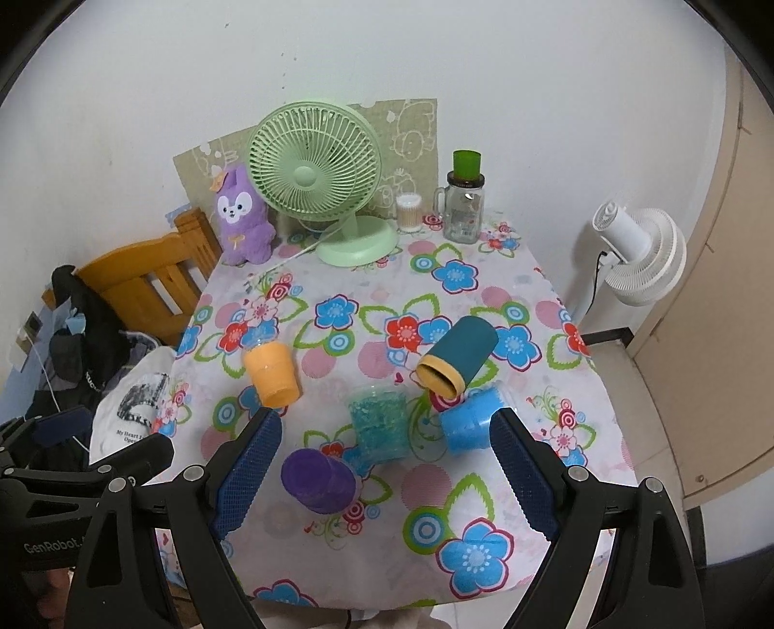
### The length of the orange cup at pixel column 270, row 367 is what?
8.7 cm

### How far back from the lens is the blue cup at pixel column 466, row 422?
29.4 cm

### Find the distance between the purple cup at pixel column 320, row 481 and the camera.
24.6 cm

